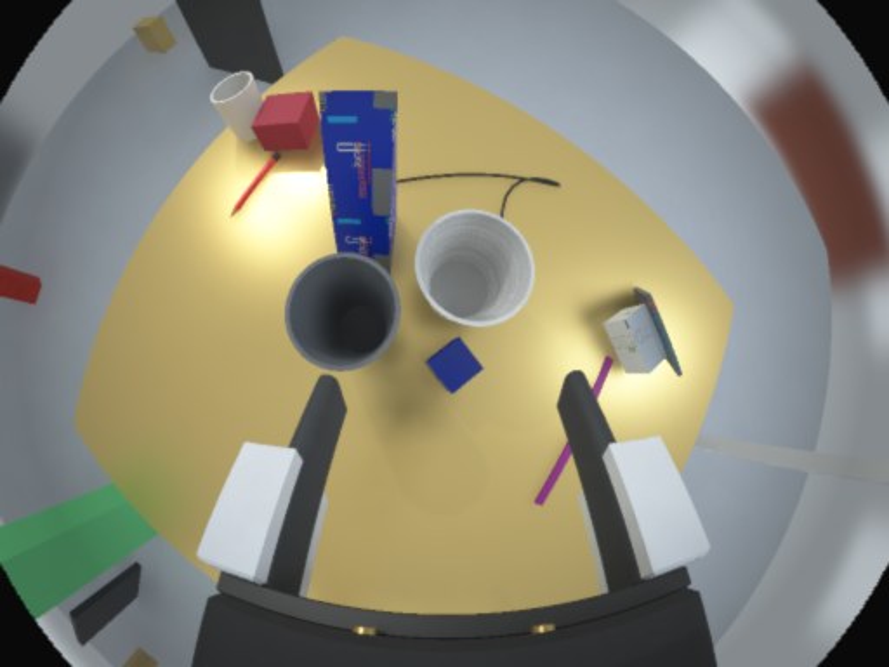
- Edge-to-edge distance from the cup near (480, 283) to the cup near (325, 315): 2.0 cm
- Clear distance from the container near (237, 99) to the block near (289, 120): 0.8 cm
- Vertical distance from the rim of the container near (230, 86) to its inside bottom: 7.0 cm
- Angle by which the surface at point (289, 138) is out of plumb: 0 deg
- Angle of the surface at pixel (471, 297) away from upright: 90 deg
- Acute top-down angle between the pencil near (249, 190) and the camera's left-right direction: 61 deg
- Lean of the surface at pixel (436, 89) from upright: 90 deg
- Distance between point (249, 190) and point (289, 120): 8.5 cm
